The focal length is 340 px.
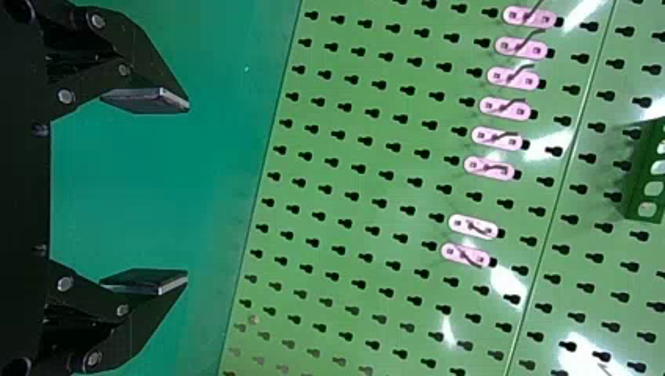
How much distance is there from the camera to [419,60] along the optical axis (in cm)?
61.9

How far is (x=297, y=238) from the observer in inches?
25.59

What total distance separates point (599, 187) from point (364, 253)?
1.324 feet

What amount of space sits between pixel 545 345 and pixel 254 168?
59.4 cm

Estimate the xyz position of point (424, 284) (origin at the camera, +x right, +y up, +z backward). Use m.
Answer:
(0.161, -0.167, -0.606)

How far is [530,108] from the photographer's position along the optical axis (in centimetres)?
56.4

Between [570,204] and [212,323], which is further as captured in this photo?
[212,323]

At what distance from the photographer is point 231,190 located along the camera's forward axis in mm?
570

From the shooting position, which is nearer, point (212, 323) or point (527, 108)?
point (527, 108)

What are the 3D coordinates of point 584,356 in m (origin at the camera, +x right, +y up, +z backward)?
(0.416, -0.276, -0.557)

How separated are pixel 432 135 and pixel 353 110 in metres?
0.15

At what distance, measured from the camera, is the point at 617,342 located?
0.55 m

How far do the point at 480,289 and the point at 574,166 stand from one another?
0.26 meters

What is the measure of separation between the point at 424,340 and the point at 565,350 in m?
0.23

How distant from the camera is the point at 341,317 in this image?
638 mm

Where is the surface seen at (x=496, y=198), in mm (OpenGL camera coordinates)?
(278, -12, -578)

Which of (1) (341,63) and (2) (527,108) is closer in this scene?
(2) (527,108)

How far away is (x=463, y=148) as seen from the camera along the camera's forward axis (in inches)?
23.11

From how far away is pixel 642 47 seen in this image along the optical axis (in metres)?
0.53

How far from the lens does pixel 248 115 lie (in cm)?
56.0

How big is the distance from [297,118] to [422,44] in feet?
0.86
